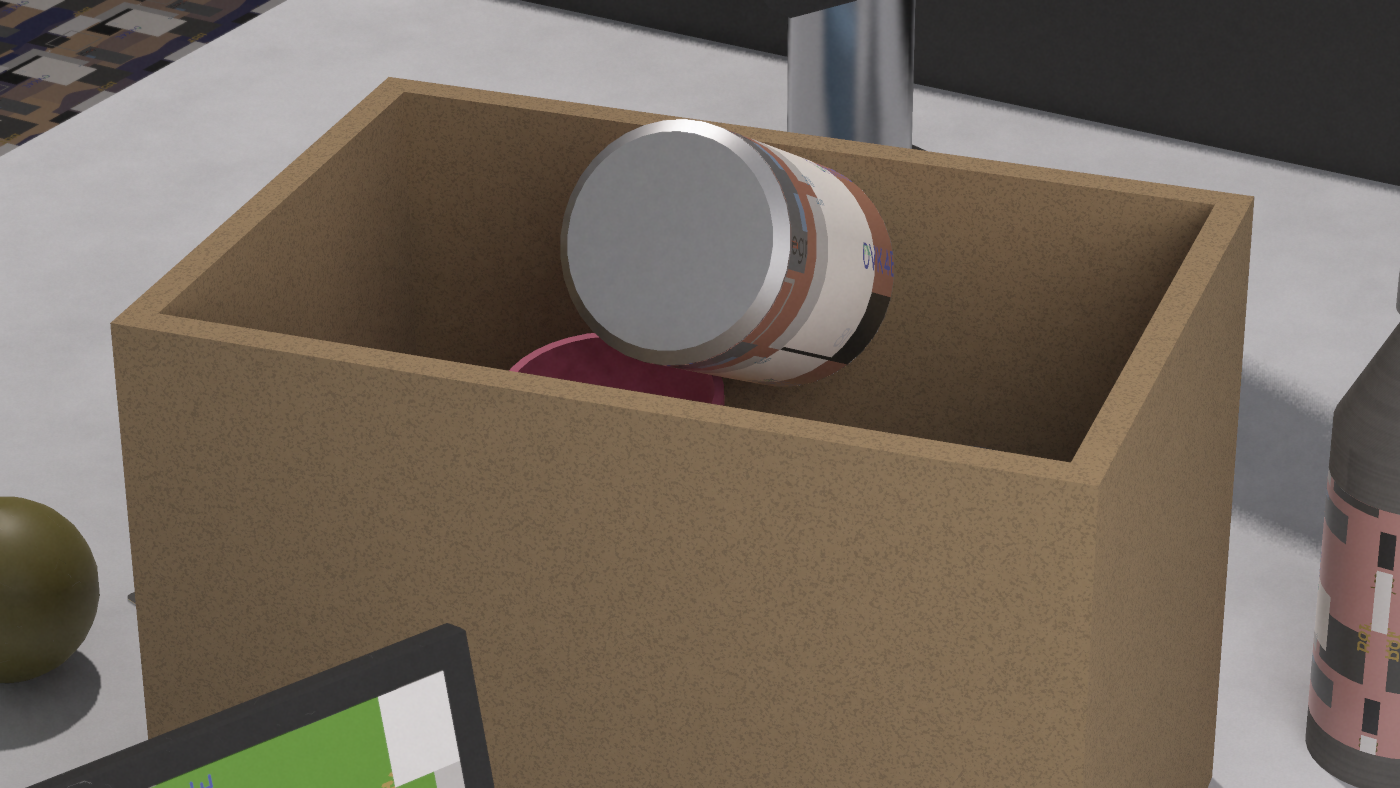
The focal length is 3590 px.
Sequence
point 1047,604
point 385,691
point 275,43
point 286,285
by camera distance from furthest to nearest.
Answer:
point 275,43, point 286,285, point 1047,604, point 385,691

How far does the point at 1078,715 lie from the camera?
1.004m

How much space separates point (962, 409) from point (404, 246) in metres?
0.202

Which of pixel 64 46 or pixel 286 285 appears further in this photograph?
pixel 64 46

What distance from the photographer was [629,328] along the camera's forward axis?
107.3 cm

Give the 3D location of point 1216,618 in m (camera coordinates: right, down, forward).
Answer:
(0.172, 0.075, 1.194)

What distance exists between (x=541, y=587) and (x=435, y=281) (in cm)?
22.3

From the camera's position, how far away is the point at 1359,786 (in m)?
1.231

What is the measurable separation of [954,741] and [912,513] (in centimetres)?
7.3

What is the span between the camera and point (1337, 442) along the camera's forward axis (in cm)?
119.3

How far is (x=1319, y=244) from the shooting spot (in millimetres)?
1618

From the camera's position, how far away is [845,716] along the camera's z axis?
1.032m

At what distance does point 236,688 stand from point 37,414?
404mm

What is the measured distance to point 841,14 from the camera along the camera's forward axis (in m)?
1.542

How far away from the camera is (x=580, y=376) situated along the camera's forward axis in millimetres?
1190

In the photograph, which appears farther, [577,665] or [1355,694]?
[1355,694]

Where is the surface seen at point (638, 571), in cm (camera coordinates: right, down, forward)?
(-1.8, 5.1, 103.4)

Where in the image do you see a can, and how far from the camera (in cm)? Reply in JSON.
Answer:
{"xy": [725, 256], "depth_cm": 106.3}
